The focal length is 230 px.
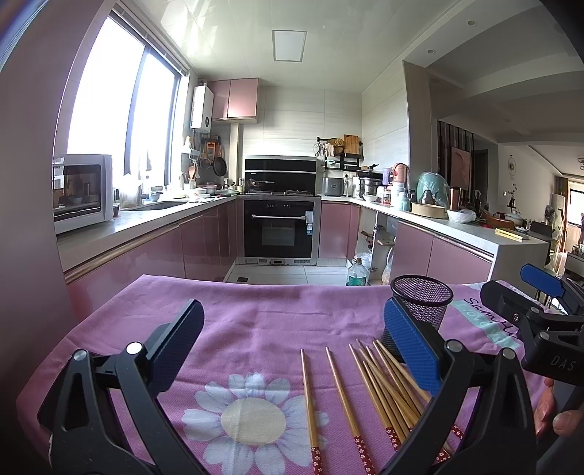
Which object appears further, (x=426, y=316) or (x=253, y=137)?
(x=253, y=137)

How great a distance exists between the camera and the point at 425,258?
40.51 inches

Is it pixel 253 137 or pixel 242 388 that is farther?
pixel 253 137

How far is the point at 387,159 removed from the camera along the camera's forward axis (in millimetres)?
2055

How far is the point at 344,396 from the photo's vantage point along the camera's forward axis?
185mm

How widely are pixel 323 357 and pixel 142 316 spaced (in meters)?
0.281

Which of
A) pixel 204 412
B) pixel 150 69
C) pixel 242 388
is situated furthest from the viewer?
pixel 150 69

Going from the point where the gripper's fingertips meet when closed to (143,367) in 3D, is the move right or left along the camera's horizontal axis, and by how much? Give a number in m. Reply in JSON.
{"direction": "left", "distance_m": 0.054}

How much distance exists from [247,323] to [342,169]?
2.764m

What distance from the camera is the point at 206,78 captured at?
6.815 ft

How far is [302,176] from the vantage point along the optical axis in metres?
2.687

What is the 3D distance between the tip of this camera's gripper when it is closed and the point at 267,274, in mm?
2165

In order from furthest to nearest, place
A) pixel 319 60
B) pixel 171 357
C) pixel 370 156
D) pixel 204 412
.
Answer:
pixel 370 156 > pixel 319 60 > pixel 204 412 > pixel 171 357

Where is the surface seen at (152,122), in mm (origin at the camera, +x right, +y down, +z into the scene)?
(-1267, -1011, 1525)

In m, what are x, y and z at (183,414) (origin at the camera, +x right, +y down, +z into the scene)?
(-0.106, 0.171, 0.144)

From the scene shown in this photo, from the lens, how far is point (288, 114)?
2626 mm

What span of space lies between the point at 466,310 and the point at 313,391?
0.344m

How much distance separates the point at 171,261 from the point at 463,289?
1051 millimetres

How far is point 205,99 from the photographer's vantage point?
202.4 centimetres

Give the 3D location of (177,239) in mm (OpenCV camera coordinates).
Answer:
(-539, 17, 944)

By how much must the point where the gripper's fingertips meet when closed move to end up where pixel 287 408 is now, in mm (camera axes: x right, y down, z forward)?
(-6, 135, 43)

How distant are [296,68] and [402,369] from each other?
2707 millimetres

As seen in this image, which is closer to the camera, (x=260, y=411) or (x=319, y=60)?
(x=260, y=411)

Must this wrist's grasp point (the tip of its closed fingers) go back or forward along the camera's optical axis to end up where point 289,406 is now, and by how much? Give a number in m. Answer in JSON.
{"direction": "forward", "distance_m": 0.045}

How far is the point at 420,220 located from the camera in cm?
104.1

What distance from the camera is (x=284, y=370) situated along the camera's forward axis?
0.228m

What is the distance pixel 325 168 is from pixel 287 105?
3.268ft
